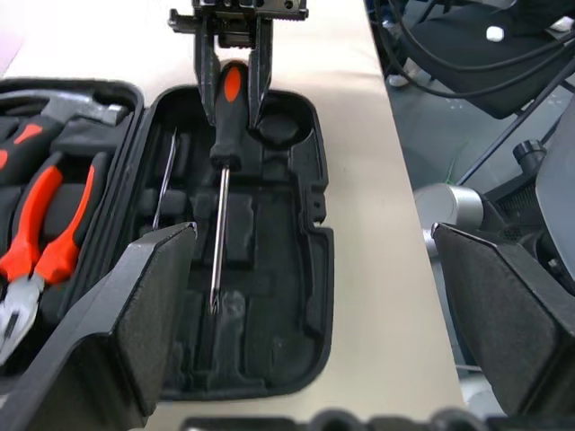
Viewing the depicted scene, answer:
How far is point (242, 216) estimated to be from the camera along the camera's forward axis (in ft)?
0.795

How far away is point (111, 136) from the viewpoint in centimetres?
27.3

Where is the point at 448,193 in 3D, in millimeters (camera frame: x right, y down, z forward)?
(199, -29, 427)

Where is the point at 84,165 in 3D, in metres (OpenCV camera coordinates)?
(-0.153, -0.040, 0.272)

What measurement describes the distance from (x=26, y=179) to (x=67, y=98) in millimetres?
84

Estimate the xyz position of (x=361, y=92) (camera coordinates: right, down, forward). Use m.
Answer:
(0.078, -0.127, 0.359)

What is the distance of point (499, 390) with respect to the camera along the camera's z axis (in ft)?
0.239

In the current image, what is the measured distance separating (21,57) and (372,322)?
427 millimetres

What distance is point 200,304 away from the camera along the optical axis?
0.216m

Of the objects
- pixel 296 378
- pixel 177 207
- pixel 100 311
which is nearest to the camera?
pixel 100 311

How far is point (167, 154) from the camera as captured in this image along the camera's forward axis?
0.907 feet

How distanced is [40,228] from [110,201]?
4.9 centimetres

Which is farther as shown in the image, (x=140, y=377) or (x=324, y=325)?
(x=324, y=325)

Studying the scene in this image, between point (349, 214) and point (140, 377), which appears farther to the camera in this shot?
point (349, 214)

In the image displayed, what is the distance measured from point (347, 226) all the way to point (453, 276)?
7.05 inches

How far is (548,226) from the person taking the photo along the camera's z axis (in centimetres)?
26.4

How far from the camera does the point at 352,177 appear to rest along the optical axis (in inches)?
11.74

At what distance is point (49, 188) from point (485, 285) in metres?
0.273

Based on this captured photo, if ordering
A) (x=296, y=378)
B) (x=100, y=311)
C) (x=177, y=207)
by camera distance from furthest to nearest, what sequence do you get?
(x=177, y=207) → (x=296, y=378) → (x=100, y=311)

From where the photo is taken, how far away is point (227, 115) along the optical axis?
0.767 feet

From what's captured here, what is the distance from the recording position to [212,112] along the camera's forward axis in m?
0.239

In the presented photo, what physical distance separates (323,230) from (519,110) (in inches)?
42.50
